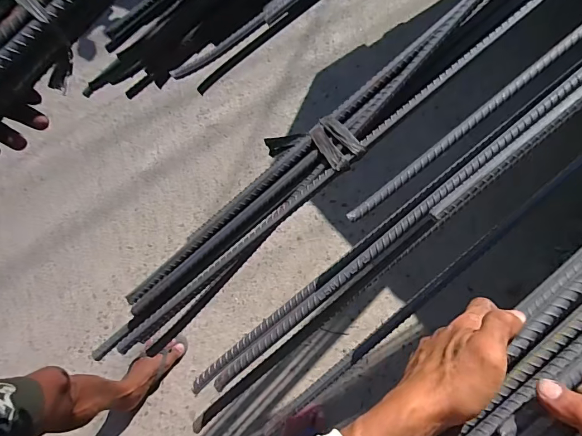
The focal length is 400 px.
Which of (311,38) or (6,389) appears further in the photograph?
(311,38)

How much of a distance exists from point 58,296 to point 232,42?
1.263 meters

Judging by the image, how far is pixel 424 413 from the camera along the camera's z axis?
25.5 cm

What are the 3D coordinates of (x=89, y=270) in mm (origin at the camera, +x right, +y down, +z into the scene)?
(-667, 173, 1338)

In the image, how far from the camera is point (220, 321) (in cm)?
130.9

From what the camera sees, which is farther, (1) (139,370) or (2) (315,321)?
(1) (139,370)

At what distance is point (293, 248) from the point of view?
1.405 meters

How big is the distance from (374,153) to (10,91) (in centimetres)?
121.0

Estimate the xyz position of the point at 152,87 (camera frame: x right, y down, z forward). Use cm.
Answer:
(-57.5, -54.2, 168.1)

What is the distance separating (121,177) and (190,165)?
0.256m

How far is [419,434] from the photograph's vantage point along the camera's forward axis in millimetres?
257

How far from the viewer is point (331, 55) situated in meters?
1.768

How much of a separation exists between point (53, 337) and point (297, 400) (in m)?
0.815

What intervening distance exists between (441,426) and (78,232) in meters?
1.449

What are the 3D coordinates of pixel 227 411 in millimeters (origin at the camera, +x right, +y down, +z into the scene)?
(-190, 584, 1207)

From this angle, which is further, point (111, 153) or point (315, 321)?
point (111, 153)

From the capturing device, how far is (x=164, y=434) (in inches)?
46.67

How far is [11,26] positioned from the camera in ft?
1.009

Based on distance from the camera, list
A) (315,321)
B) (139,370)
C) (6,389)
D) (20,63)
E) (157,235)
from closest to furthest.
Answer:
(20,63) → (315,321) → (6,389) → (139,370) → (157,235)

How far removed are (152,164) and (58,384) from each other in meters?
0.960

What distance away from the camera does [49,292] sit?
1337 mm

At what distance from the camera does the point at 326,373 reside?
4.049 ft

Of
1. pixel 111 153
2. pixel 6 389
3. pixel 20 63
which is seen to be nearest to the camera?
pixel 20 63
